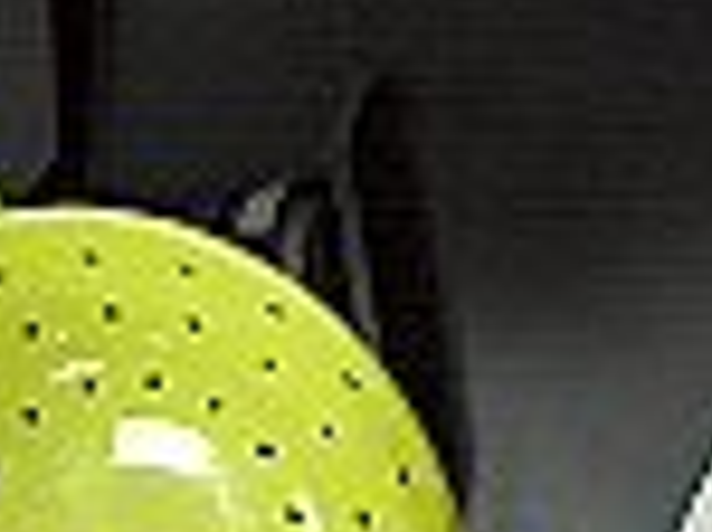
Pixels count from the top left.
How far is the spot at pixel <602, 166> from me, looking through this camera?
Options: 28 inches | 15 inches | 53 inches | 100 inches

15 inches

Would you say the spot at pixel <612, 451> lies more than 30 inches from where the camera is?
Options: No | Yes

No

Can you see whether the spot at pixel <137, 33> or the spot at pixel <270, 223> is farther from the camera?
Options: the spot at pixel <270, 223> | the spot at pixel <137, 33>

the spot at pixel <137, 33>

